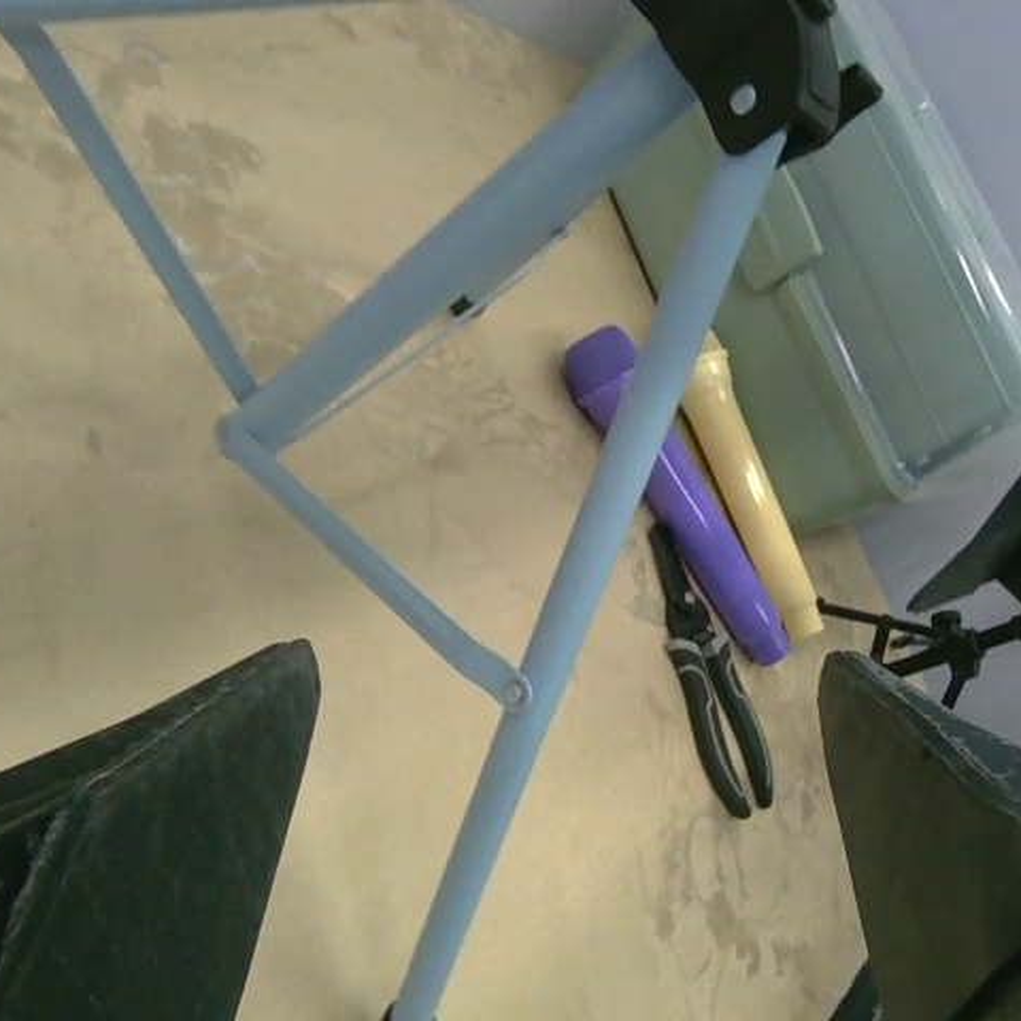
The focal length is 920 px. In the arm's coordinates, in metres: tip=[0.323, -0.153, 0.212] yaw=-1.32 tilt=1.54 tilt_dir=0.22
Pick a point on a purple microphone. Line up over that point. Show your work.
Purple microphone: pixel (603, 356)
Where the gripper would land: (78, 917)
Gap right in the image ≈ 0.162 m
Gap up in the image ≈ 0.337 m
Image right, in the arm's axes = (cos(yaw), sin(yaw)) = (cos(-1.32), sin(-1.32)) = (0.248, -0.969)
Image up, in the arm's axes = (-sin(yaw), cos(yaw)) = (0.969, 0.248)
Move = gap right × image right + gap up × image up = 0.162 × (0.248, -0.969) + 0.337 × (0.969, 0.248) = (0.367, -0.073) m
New position = tip + move = (0.323, -0.153) + (0.367, -0.073) = (0.690, -0.226) m
Distance to move = √(0.367² + (-0.073)²) = 0.374 m
Lined up before the move (within 0.02 m)? 0.374 ≥ 0.02, so no
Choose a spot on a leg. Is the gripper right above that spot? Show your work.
Leg: pixel (741, 181)
Where the gripper would land: (78, 917)
Gap right in the image ≈ 0.010 m
Gap up in the image ≈ 0.110 m
Image right, in the arm's axes = (cos(yaw), sin(yaw)) = (cos(-1.32), sin(-1.32)) = (0.248, -0.969)
Image up, in the arm's axes = (-sin(yaw), cos(yaw)) = (0.969, 0.248)
Move = gap right × image right + gap up × image up = 0.010 × (0.248, -0.969) + 0.110 × (0.969, 0.248) = (0.109, 0.018) m
New position = tip + move = (0.323, -0.153) + (0.109, 0.018) = (0.432, -0.135) m
Distance to move = √(0.109² + 0.018²) = 0.110 m
Lined up (within 0.02 m)? 0.110 ≥ 0.02, so no
